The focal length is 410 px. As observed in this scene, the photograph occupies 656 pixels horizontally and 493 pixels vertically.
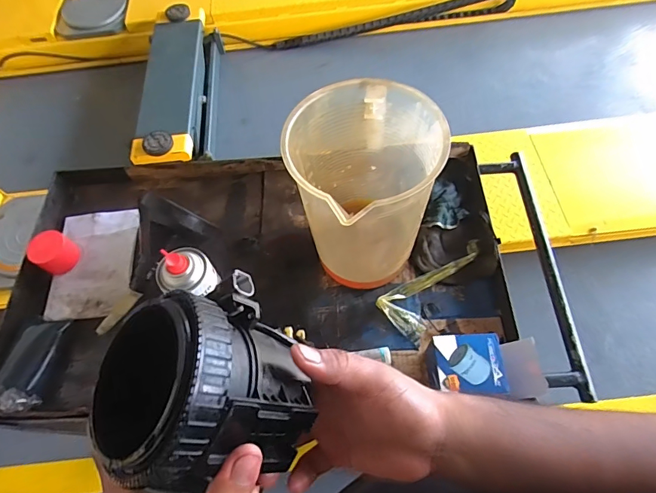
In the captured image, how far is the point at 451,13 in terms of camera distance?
2.354 metres

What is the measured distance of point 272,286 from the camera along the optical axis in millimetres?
678

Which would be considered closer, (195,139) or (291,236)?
(291,236)

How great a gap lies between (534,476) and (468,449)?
0.051 metres

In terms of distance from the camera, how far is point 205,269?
1.695 feet

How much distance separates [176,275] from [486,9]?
2.523 m

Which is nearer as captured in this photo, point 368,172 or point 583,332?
point 368,172

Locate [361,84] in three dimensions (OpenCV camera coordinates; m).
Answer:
(0.044, -0.215, 0.547)

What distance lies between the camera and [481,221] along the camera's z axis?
701 mm

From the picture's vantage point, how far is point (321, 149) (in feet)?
2.013

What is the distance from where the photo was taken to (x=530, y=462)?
28.7 cm

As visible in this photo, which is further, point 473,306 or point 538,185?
point 538,185

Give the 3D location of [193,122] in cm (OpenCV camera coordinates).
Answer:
(-62.2, -57.0, 191.0)

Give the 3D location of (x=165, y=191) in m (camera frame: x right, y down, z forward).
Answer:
(-0.332, -0.111, 0.843)

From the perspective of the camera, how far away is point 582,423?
1.000ft

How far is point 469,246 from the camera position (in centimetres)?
69.6

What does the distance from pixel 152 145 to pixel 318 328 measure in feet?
4.590

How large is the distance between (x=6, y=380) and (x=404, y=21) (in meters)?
2.478

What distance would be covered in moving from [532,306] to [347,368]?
565mm

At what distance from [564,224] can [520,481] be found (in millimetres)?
1363

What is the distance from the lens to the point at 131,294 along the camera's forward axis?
0.699m

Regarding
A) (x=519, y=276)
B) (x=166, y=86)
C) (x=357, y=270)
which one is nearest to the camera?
(x=357, y=270)

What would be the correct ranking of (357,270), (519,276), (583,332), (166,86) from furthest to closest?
1. (166,86)
2. (583,332)
3. (519,276)
4. (357,270)
